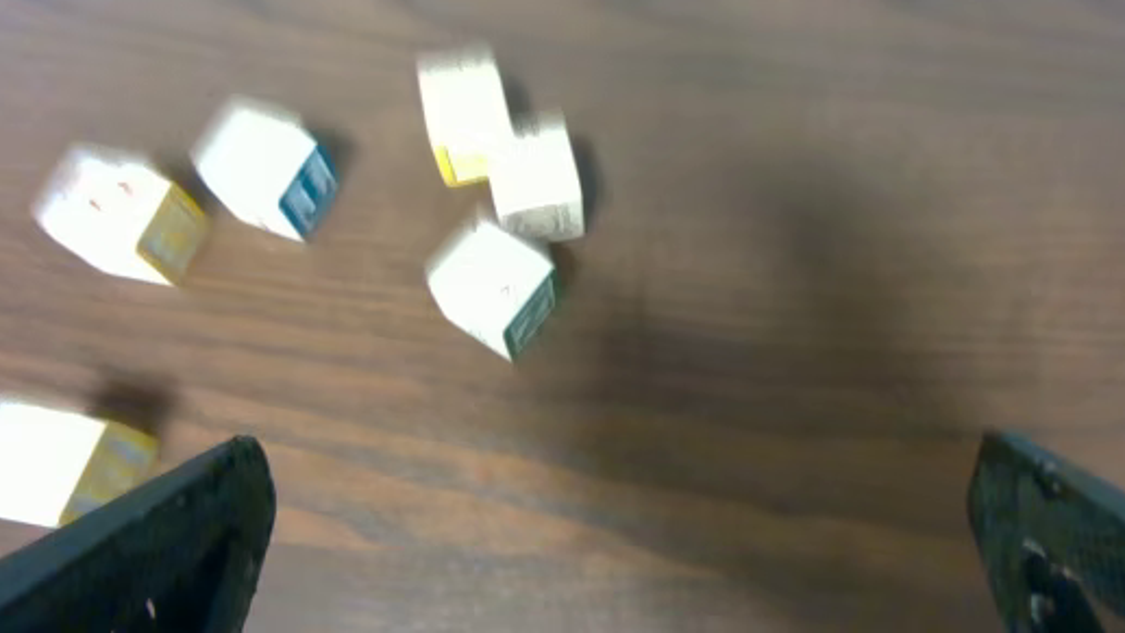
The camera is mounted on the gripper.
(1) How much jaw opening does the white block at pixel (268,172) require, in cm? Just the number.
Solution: 4.0
